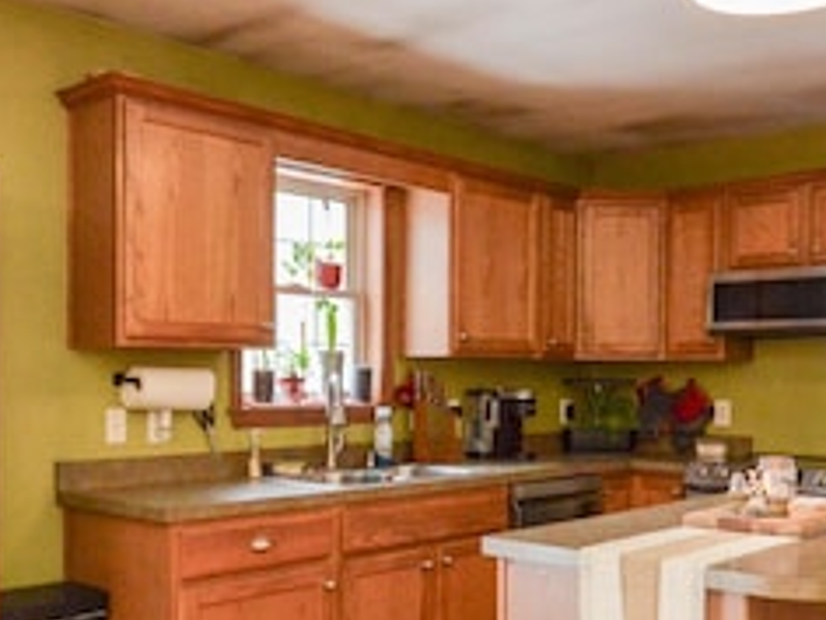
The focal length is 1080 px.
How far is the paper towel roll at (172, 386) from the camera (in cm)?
353.9
